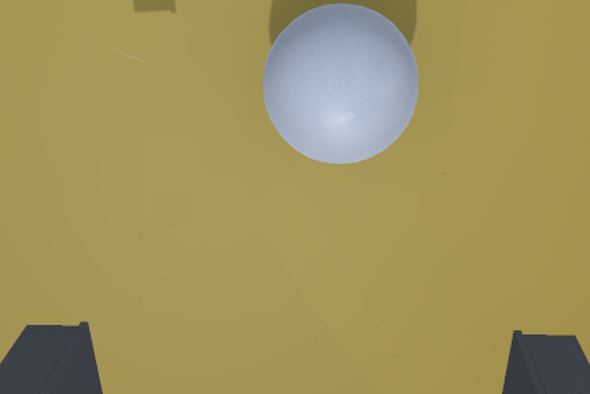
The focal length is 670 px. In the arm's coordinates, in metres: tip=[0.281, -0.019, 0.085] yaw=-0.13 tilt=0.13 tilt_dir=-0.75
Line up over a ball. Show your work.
Ball: pixel (340, 83)
Going straight down, the gripper lands at: (283, 141)
Gap right in the image ~ 0.012 m
Gap up in the image ~ 0.032 m
Image right, in the arm's axes = (cos(yaw), sin(yaw)) = (cos(-0.13), sin(-0.13)) = (0.992, -0.130)
Image up, in the arm's axes = (-sin(yaw), cos(yaw)) = (0.130, 0.992)
Move = gap right * image right + gap up * image up = 0.012 * (0.992, -0.130) + 0.032 * (0.130, 0.992) = (0.016, 0.030) m
New position = tip + move = (0.281, -0.019) + (0.016, 0.030) = (0.297, 0.011) m
Distance to move = sqrt(0.016**2 + 0.030**2) = 0.034 m
Already lined up (within 0.02 m)? 0.034 >= 0.02, so no
